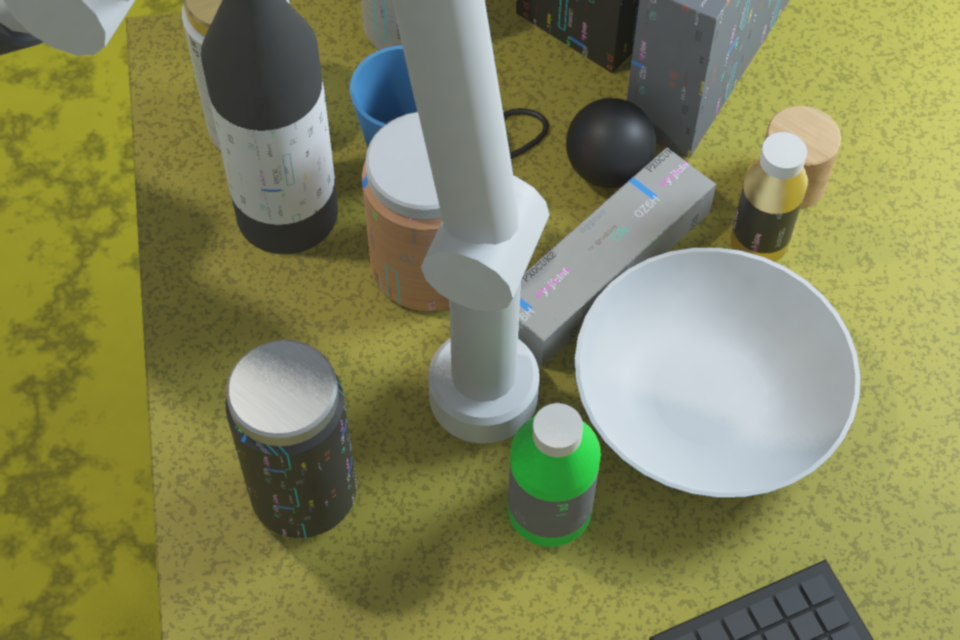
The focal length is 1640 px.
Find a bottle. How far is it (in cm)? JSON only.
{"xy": [771, 198], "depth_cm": 113.2}
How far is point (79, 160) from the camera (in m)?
2.104
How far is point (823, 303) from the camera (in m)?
1.136
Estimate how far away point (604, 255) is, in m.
1.159
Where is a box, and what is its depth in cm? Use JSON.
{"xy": [609, 249], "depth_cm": 116.2}
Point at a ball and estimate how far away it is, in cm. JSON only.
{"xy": [610, 142], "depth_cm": 118.2}
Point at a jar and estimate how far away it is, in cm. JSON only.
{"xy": [292, 438], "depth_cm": 96.5}
